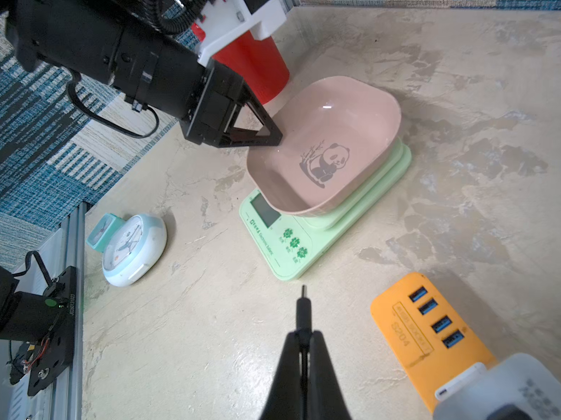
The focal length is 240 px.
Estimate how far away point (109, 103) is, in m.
0.56
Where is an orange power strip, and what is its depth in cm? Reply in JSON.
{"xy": [436, 345], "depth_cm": 15.6}
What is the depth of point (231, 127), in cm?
24.8
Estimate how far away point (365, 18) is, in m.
0.44
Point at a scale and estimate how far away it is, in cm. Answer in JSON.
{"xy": [293, 240], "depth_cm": 26.8}
